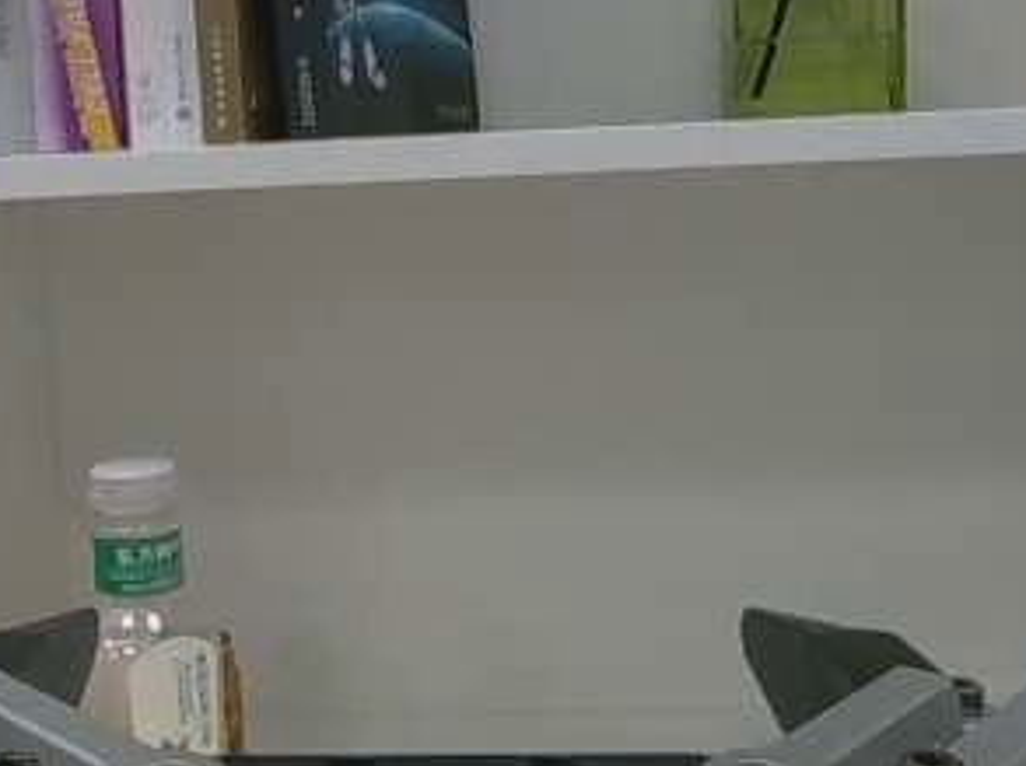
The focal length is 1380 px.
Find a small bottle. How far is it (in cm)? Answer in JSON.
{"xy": [817, 12], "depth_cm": 74.5}
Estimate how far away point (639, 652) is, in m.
0.829
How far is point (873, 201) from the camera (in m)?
0.788
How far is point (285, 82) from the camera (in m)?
0.618
